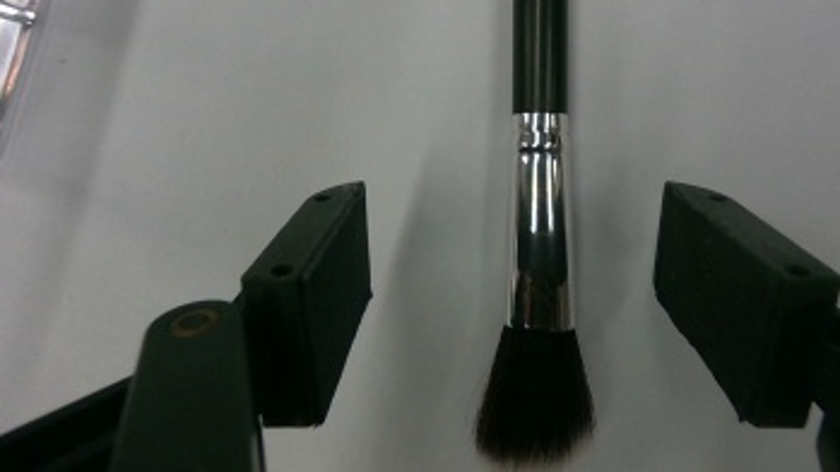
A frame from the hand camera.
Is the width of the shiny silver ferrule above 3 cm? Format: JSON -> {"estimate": false}
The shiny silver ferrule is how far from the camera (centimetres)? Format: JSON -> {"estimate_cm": 9.8}
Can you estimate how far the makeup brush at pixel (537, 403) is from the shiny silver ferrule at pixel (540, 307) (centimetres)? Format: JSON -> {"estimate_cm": 1.9}
